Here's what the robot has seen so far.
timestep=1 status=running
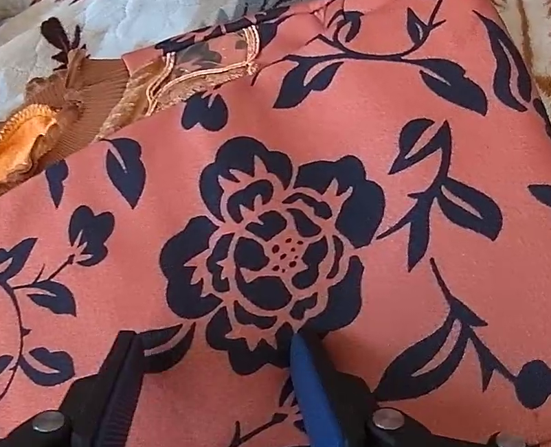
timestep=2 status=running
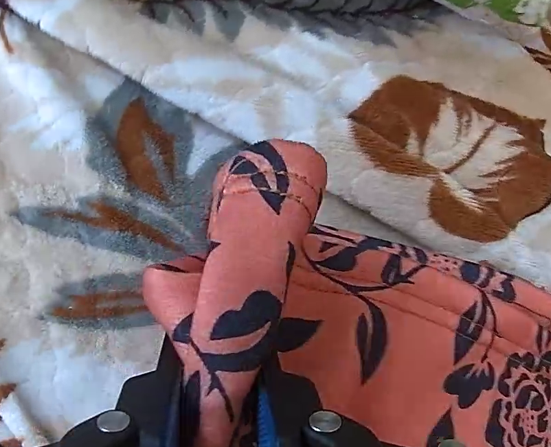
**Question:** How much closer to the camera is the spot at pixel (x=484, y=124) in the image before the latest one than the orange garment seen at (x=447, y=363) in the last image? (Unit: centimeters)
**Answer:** 4 cm.

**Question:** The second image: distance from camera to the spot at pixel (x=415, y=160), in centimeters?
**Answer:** 19 cm.

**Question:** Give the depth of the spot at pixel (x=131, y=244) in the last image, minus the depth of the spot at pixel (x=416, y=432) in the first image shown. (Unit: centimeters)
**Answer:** 10 cm.

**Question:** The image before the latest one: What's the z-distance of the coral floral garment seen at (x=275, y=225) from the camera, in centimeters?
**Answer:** 13 cm.

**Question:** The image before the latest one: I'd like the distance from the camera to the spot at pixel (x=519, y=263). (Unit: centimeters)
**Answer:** 10 cm.

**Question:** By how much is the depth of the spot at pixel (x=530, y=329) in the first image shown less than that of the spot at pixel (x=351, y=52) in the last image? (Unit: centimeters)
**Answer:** 11 cm.

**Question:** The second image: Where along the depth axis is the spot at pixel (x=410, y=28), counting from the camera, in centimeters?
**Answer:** 23 cm.

